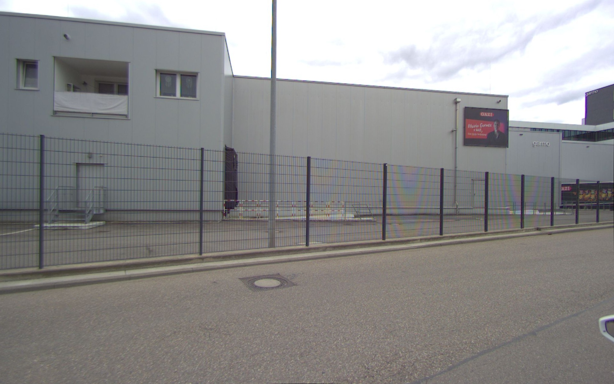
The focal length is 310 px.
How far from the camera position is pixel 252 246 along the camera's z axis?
26.0 feet

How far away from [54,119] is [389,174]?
2091 cm

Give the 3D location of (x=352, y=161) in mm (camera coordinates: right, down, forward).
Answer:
(3312, -2431, 24052)

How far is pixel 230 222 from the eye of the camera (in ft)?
49.9

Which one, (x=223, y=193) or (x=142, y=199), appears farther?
(x=223, y=193)

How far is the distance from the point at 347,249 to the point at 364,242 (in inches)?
36.7

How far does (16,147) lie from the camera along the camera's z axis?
49.6ft

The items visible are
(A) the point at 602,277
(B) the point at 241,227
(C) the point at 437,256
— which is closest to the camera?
(A) the point at 602,277

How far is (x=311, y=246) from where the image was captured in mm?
7556

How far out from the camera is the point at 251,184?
900 inches

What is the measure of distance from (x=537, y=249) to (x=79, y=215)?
62.4 ft

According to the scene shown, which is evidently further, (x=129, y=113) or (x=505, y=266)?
(x=129, y=113)

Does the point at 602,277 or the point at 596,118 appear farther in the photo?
the point at 596,118

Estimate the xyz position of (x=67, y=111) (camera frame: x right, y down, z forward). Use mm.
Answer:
(-11889, -3896, 15478)

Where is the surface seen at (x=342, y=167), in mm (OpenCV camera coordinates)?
(2499, -1991, 23970)

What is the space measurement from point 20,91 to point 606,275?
2234 cm

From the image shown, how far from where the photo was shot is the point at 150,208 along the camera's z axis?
16245mm

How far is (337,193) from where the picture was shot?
2388cm

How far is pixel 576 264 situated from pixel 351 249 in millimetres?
4858

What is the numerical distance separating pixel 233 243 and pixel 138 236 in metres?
3.98

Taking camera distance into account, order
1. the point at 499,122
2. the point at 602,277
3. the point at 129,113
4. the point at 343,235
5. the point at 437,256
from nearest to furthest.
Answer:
the point at 602,277, the point at 437,256, the point at 343,235, the point at 129,113, the point at 499,122

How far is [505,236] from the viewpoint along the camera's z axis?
10.7 meters

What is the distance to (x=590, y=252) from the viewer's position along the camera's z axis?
8.29 meters
